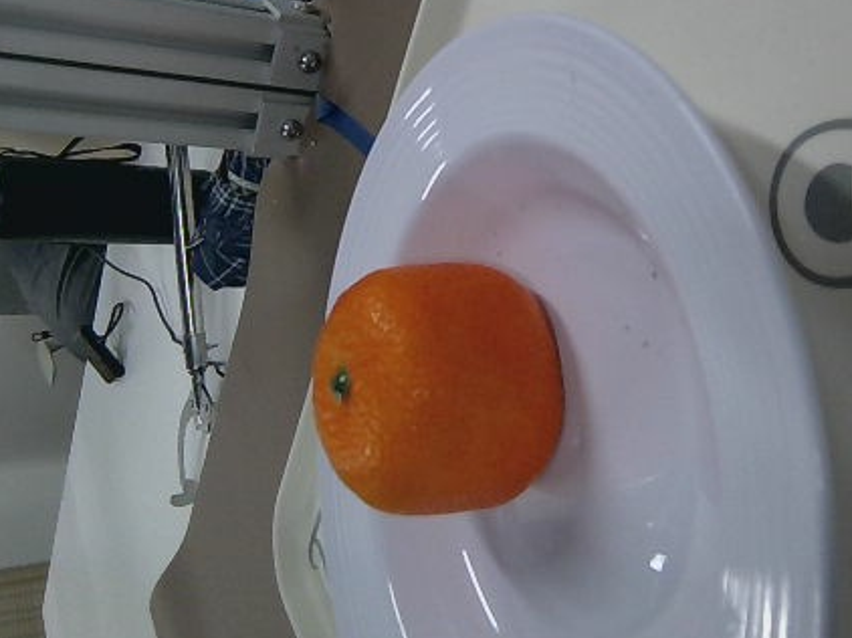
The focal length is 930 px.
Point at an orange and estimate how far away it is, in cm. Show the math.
Pixel: (437, 362)
Edge pixels: (313, 398), (560, 378)
Size in the image = √((560 - 313)² + (398 - 378)²) = 248 px
Actual size ≈ 6.4 cm
Distance from the camera = focal length · actual size / size in the image = 930 · 6.4 / 248 = 24.0 cm
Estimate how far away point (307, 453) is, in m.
0.394
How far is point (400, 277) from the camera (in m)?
0.242
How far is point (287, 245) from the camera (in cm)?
43.8
